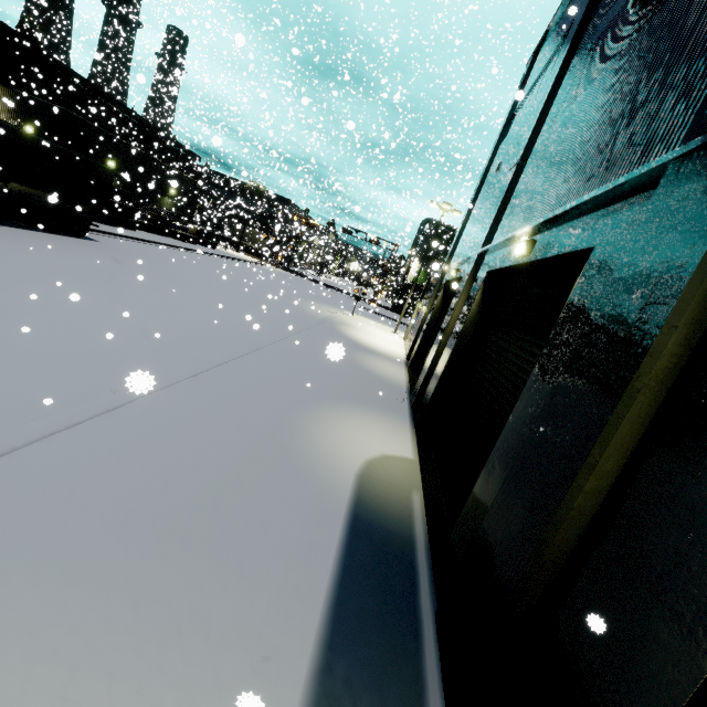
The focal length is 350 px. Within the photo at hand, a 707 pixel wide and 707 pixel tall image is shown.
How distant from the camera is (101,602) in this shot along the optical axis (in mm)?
2811

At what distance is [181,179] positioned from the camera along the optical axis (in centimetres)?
3728

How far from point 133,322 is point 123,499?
7.45 meters

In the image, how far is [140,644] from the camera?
2.65 metres

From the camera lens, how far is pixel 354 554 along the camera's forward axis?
168 inches

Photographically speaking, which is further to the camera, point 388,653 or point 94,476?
point 94,476

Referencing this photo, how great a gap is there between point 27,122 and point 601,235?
35.9 meters

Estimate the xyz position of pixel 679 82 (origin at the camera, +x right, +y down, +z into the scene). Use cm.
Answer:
(336, -279, 364)

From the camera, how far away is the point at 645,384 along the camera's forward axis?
2332 mm

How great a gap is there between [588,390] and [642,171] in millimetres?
2090

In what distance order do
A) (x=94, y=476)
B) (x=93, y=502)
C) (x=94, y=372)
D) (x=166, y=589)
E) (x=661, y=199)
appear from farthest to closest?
(x=94, y=372)
(x=94, y=476)
(x=93, y=502)
(x=166, y=589)
(x=661, y=199)

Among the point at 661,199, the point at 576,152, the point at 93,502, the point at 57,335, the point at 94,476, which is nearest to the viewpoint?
the point at 661,199

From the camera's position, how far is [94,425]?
4758 millimetres

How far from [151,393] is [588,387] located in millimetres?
6277

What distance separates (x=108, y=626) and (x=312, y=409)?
5421mm

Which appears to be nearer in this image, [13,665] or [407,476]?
[13,665]

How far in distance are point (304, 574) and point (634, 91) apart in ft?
23.6

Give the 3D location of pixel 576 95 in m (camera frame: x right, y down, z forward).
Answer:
(4.55, -5.27, 7.22)

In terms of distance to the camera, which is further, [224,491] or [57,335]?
[57,335]

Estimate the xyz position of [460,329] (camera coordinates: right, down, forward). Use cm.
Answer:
(281, -63, 933)

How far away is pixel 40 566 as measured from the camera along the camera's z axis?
114 inches

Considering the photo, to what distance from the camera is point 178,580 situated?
10.5ft

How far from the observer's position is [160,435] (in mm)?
5086
